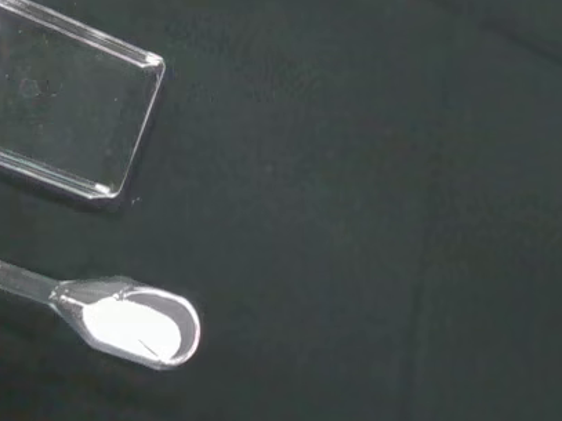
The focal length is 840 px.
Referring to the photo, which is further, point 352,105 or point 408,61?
point 408,61

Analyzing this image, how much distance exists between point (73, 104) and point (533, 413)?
0.319 metres

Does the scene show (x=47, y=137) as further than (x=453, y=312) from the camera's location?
No

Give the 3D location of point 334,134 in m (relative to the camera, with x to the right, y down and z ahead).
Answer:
(0.034, -0.048, 0.527)

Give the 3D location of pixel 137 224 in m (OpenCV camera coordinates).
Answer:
(-0.075, 0.007, 0.449)

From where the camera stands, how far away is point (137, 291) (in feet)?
1.343

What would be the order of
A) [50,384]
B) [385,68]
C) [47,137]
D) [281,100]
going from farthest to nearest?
[385,68] > [281,100] > [47,137] > [50,384]

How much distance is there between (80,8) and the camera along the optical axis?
1.599 ft

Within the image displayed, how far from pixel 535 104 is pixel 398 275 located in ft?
0.659

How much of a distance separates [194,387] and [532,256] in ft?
0.823

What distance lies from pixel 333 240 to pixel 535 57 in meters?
0.257

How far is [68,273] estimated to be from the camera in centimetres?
42.4

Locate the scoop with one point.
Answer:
[105,315]

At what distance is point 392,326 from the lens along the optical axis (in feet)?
1.601

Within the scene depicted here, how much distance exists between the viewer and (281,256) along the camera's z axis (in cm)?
47.6

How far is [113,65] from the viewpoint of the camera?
0.481 meters

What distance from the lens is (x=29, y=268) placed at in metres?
0.417

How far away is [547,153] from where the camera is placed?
1.967 ft
